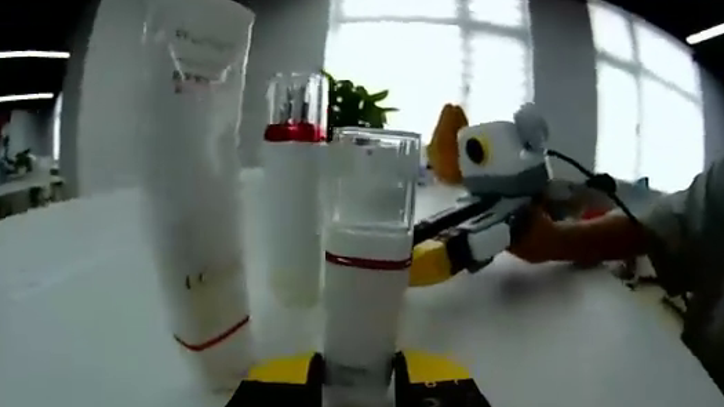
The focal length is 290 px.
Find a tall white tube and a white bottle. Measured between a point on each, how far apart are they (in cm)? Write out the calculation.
Tall white tube: at (196, 32), depth ~ 8.4 cm
White bottle: at (371, 163), depth ~ 8.9 cm
Offset across the image ~ 8.6 cm
Depth offset = 8.9 - 8.4 = 0.5 cm
Distance = sqrt(offset across the image**2 + depth offset**2) = sqrt(8.6**2 + 0.5**2) = 8.6 cm
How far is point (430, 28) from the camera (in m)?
2.010
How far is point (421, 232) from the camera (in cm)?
24.6
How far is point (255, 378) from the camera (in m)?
0.085
